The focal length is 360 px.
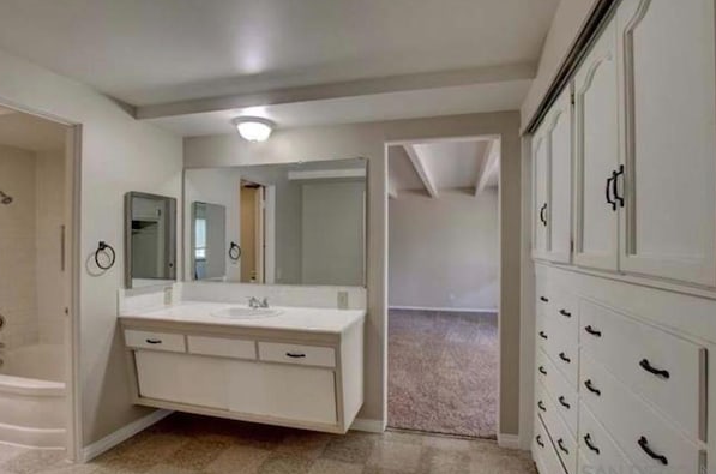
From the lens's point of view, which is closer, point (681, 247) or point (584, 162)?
point (681, 247)

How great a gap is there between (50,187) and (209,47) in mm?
2731

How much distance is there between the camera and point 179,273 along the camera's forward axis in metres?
3.07

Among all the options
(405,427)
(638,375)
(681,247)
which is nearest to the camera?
(681,247)

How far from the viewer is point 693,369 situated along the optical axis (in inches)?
28.9

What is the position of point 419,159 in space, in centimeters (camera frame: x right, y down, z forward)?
(68, -86, 398)

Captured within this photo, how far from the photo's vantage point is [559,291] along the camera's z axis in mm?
1693

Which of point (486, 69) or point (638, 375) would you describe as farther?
point (486, 69)

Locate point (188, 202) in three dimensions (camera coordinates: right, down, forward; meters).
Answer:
(-1.43, -0.30, 3.12)

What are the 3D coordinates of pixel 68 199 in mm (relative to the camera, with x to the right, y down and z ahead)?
(-1791, -231, 2288)

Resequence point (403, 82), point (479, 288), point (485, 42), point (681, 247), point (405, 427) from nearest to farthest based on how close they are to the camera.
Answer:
point (681, 247)
point (485, 42)
point (403, 82)
point (405, 427)
point (479, 288)

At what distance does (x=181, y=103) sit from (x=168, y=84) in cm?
25

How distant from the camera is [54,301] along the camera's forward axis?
3.52 m

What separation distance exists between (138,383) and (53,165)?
7.68ft

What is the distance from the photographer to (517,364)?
242 cm

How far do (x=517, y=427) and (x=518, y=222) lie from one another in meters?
1.36

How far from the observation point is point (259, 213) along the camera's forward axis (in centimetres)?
300

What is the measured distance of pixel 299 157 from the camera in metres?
2.83

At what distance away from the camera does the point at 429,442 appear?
8.12 ft

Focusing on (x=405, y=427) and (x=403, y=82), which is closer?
(x=403, y=82)

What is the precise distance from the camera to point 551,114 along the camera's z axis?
1.77m

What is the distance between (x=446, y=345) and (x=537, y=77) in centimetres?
373

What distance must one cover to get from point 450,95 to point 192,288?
2.50 m
